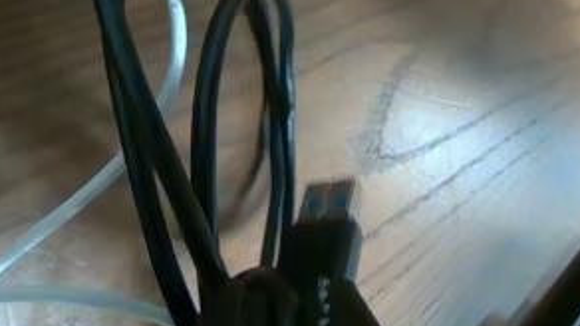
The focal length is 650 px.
What depth does the camera see the spot at [366, 34] at?
[A] 42.4 cm
[B] 25.6 cm
Answer: [B]
the depth at the spot at [513, 291]?
[A] 16.3 cm
[B] 38.9 cm
[C] 59.9 cm
[D] 25.2 cm
Answer: [B]
Estimate how far from the lens the spot at [239, 68] is.
[A] 11.0 cm
[B] 21.3 cm
Answer: [B]
What's the length of the vector from the spot at [312, 108] to the spot at [366, 34]?
[A] 2.1 cm
[B] 1.1 cm
[C] 0.6 cm
[D] 4.1 cm
Answer: [D]
